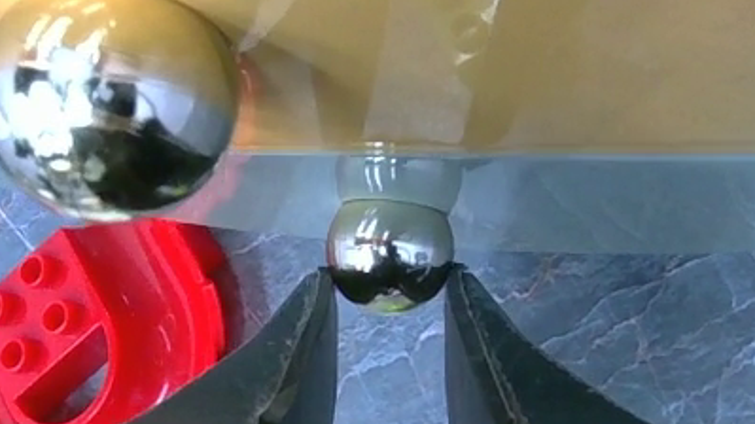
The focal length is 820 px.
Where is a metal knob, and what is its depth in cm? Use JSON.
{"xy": [110, 67], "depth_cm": 6.9}
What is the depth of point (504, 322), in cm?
11.4
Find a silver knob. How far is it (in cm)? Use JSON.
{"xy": [388, 241], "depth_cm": 12.4}
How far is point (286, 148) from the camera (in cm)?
11.4
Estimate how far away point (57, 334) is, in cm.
21.1
